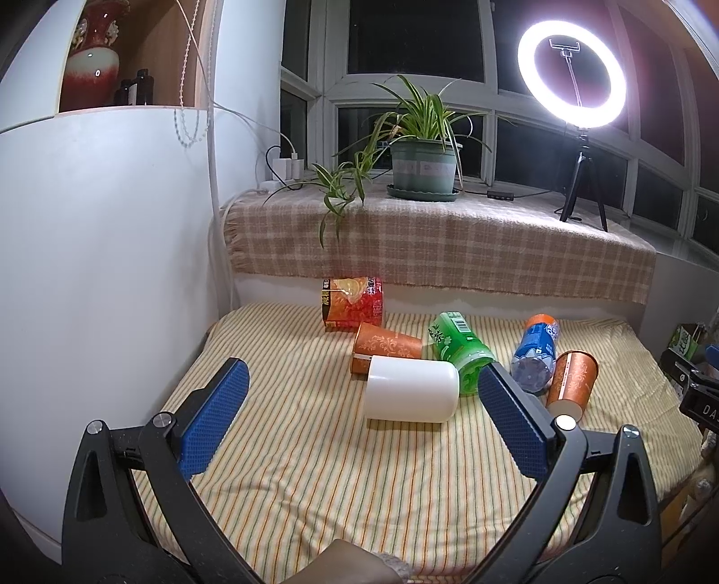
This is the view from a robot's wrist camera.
(1) Next, the distance between the red snack canister @ column 352, row 306 and the green bottle @ column 463, row 353. Report lengths in millimetres. Roughly is fine.
Solution: Approx. 185 mm
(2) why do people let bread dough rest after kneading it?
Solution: resting relaxes the gluten and gives the yeast time to make the dough rise.
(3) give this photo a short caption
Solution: gripper facing cups and bottles on striped fabric
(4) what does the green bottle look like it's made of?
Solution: plastic
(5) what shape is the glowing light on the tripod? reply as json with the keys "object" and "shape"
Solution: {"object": "light", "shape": "ring"}
